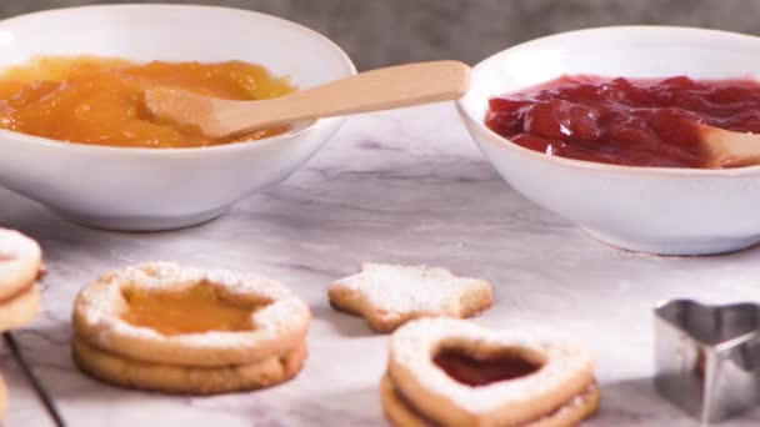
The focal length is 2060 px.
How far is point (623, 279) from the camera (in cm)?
60.1
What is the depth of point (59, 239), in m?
0.626
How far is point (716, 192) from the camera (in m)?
0.583
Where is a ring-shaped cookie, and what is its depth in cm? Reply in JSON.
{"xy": [190, 347], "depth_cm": 52.3}
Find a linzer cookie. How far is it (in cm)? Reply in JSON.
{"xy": [190, 330], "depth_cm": 53.9}
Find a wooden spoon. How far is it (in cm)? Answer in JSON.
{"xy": [314, 99], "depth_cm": 61.9}
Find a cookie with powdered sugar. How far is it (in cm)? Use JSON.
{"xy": [408, 295], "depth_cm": 57.5}
